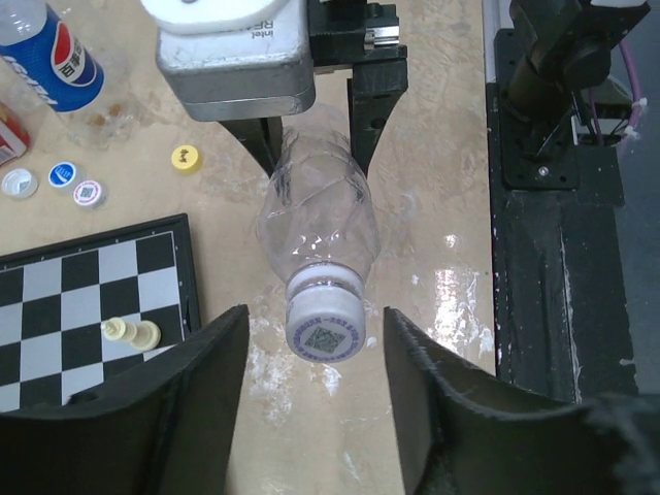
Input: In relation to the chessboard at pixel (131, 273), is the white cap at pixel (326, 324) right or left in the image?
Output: right
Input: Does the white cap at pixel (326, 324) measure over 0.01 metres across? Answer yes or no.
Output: yes
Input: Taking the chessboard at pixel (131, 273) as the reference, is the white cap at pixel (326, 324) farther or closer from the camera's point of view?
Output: closer
